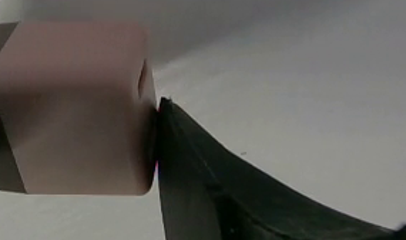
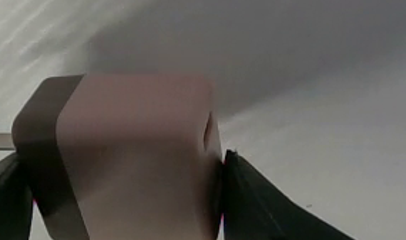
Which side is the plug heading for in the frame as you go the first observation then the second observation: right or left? Right
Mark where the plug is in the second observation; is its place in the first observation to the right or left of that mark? Left
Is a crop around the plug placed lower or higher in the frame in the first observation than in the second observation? Higher
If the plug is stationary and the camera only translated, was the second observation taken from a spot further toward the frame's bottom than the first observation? No
